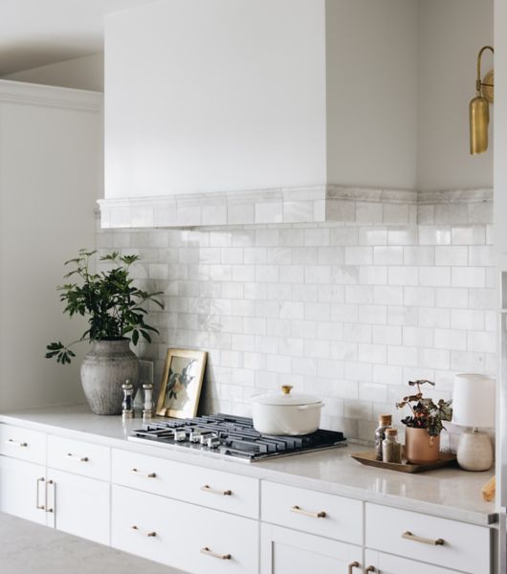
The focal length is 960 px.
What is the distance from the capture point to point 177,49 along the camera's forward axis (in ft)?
13.1

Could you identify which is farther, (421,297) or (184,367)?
(184,367)

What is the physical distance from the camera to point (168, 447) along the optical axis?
3.77m

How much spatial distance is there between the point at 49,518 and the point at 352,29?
2.55 m

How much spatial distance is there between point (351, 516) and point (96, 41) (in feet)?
9.07

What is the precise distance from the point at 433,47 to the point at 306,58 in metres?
0.55

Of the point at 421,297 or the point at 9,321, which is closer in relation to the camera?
the point at 421,297

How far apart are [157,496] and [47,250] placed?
1654 mm

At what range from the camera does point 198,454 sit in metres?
3.65

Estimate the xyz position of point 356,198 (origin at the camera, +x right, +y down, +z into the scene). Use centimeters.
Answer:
(38, -32, 352)

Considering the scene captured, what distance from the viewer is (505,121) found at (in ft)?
9.30

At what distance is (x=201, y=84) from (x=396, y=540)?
1943mm

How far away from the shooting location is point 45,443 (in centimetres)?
441

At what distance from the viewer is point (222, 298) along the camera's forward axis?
175 inches

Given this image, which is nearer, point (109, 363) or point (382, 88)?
point (382, 88)

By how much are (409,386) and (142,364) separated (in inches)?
64.0

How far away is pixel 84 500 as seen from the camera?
4.21 meters

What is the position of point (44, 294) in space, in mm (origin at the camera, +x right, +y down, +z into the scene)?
(-1072, 37, 4938)

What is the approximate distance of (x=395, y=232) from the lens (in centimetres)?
378

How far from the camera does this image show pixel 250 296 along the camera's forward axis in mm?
4320

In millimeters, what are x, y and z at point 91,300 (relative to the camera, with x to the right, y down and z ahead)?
(-781, 67, 4641)
